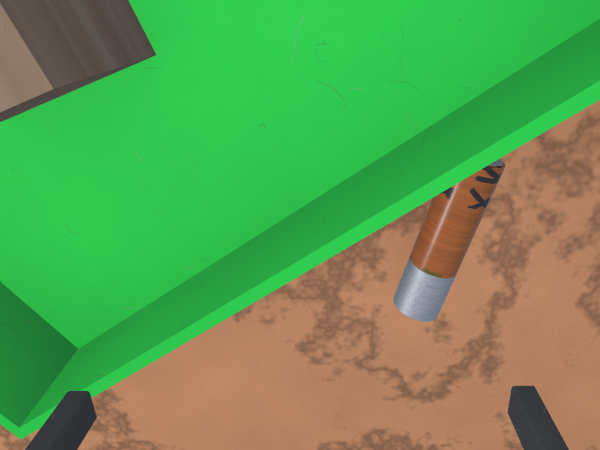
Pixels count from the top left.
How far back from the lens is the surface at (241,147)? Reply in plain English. Somewhere near 12.9 cm.
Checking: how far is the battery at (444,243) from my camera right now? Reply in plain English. It's roughly 12.5 cm from the lens.
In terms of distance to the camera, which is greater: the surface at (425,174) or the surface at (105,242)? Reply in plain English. The surface at (105,242) is the farther one.
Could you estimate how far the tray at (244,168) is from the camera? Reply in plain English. Maybe 13.2 cm.
